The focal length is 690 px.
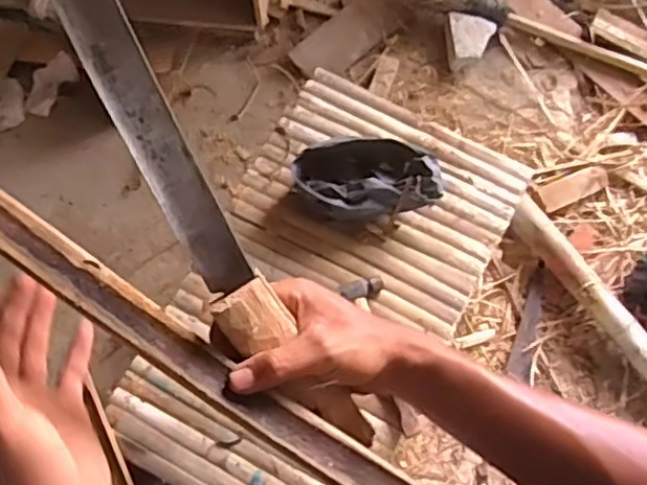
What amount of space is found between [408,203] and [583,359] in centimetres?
69.3

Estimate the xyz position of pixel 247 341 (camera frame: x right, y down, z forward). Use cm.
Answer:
(-4.7, 6.2, 42.8)

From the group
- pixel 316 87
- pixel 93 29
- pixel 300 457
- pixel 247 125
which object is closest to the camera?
pixel 93 29

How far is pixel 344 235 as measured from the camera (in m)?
1.092

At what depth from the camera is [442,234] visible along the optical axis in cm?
108.9

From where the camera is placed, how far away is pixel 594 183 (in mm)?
1589

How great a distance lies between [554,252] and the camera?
5.018ft

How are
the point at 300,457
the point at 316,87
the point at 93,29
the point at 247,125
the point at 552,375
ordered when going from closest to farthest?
the point at 93,29, the point at 300,457, the point at 316,87, the point at 552,375, the point at 247,125

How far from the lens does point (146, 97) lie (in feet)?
1.244

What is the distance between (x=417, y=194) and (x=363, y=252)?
0.120m

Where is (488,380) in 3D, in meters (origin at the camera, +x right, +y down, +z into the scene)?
(0.108, 0.091, 0.443)

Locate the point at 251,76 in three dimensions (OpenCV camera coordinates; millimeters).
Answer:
(-175, -402, 1750)

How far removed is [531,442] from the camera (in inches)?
17.15

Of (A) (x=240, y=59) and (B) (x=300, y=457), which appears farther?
(A) (x=240, y=59)

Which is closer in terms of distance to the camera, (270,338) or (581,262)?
(270,338)

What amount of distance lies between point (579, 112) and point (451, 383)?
1.436 m

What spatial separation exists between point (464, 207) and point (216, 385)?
2.468 ft

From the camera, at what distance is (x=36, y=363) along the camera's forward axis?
17.48 inches

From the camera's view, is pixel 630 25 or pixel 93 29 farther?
pixel 630 25

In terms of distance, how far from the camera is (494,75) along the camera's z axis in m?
1.741

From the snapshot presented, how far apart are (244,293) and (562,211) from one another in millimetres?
1312

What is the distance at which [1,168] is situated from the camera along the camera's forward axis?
1.647 m

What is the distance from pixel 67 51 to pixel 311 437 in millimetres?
1541
